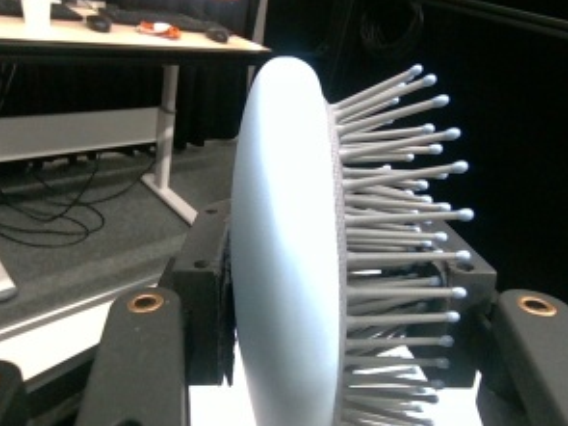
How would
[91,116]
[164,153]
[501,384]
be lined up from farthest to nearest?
[164,153], [91,116], [501,384]

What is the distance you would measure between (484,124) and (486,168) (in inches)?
4.98

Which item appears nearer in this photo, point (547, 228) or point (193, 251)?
point (193, 251)

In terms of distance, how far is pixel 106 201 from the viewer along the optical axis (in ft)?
5.617

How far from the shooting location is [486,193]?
4.017 ft

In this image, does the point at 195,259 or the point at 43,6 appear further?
the point at 43,6

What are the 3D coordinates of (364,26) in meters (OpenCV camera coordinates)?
(0.266, -0.617, 1.374)

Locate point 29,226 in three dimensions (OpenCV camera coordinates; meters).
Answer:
(-0.913, 0.049, 1.479)

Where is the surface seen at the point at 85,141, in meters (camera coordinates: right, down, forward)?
(-0.747, -0.268, 1.553)

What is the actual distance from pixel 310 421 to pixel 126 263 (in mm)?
1483

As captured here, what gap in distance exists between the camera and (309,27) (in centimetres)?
140.8

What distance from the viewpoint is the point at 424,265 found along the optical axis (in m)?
0.085

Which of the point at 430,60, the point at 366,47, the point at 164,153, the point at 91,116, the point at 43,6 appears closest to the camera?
the point at 43,6

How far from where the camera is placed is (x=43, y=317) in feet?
3.858

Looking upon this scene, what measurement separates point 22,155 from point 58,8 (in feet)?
1.793

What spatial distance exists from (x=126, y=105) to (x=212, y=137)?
0.754 metres

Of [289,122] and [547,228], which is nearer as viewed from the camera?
[289,122]

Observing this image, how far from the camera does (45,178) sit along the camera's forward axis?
1749mm

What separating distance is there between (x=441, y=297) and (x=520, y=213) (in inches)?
49.58

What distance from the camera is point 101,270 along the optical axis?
4.541 ft

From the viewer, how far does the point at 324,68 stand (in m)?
1.415

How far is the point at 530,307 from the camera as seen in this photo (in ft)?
0.242

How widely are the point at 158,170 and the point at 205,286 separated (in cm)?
179.2
